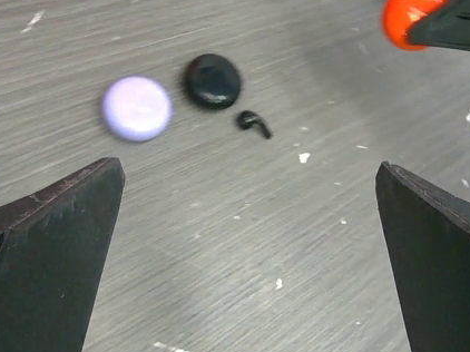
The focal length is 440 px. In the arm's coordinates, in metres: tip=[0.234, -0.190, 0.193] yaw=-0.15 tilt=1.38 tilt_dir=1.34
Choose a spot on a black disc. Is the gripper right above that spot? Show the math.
Black disc: pixel (213, 79)
Spot straight below the gripper: (150, 257)
Offset right in the picture ≈ 0.030 m
Offset up in the picture ≈ 0.135 m
Picture right, in the arm's axes = (cos(yaw), sin(yaw)) = (cos(-0.15), sin(-0.15)) = (0.989, -0.149)
Picture up, in the arm's axes = (-sin(yaw), cos(yaw)) = (0.149, 0.989)
Move = offset right × picture right + offset up × picture up = 0.030 × (0.989, -0.149) + 0.135 × (0.149, 0.989) = (0.050, 0.129) m
Target = tip + move = (0.234, -0.190) + (0.050, 0.129) = (0.284, -0.061) m
Length of the move = √(0.050² + 0.129²) = 0.138 m
Lined up (within 0.02 m)? 0.138 ≥ 0.02, so no
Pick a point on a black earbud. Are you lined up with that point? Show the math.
Black earbud: pixel (247, 118)
Spot straight below the gripper: (150, 257)
Offset right in the picture ≈ 0.064 m
Offset up in the picture ≈ 0.113 m
Picture right, in the arm's axes = (cos(yaw), sin(yaw)) = (cos(-0.15), sin(-0.15)) = (0.989, -0.149)
Picture up, in the arm's axes = (-sin(yaw), cos(yaw)) = (0.149, 0.989)
Move = offset right × picture right + offset up × picture up = 0.064 × (0.989, -0.149) + 0.113 × (0.149, 0.989) = (0.080, 0.102) m
Target = tip + move = (0.234, -0.190) + (0.080, 0.102) = (0.314, -0.088) m
Length of the move = √(0.080² + 0.102²) = 0.130 m
Lined up (within 0.02 m)? 0.130 ≥ 0.02, so no
